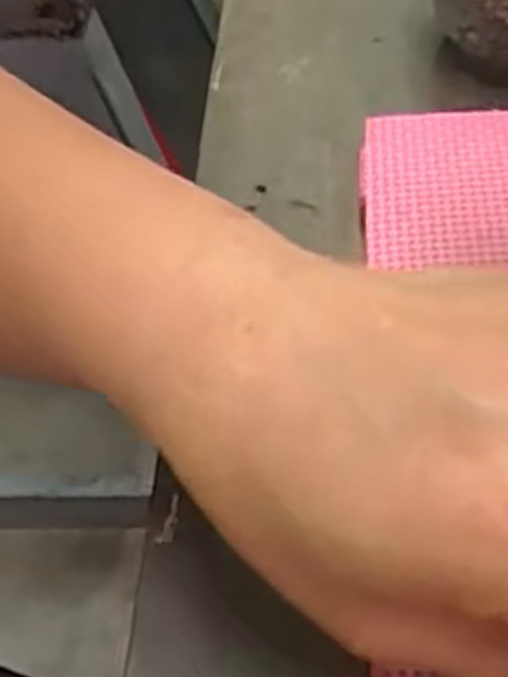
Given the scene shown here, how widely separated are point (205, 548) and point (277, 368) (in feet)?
0.34

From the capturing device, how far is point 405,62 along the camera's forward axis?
0.40 m

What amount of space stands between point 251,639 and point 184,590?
0.02m

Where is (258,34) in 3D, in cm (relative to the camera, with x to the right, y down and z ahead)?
(0.2, -13.2, 43.5)

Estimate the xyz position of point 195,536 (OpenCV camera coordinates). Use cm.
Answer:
(-1.6, 5.4, 27.5)

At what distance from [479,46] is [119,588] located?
0.79 m

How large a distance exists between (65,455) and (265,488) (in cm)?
103.3

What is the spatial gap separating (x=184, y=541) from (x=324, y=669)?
0.05 metres

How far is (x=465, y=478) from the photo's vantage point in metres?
0.16

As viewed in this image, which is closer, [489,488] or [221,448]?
[489,488]

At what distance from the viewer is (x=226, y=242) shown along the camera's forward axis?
212 millimetres

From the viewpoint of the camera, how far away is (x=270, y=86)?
1.332 feet

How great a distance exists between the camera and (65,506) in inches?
37.13

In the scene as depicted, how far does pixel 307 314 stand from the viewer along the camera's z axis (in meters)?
0.19

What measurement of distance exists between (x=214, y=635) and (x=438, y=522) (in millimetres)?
112

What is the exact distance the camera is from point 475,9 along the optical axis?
0.37 m

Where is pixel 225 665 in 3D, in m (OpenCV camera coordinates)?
(-0.007, 0.081, 0.248)

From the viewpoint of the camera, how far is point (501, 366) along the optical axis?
0.564 feet

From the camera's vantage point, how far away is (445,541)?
159 millimetres
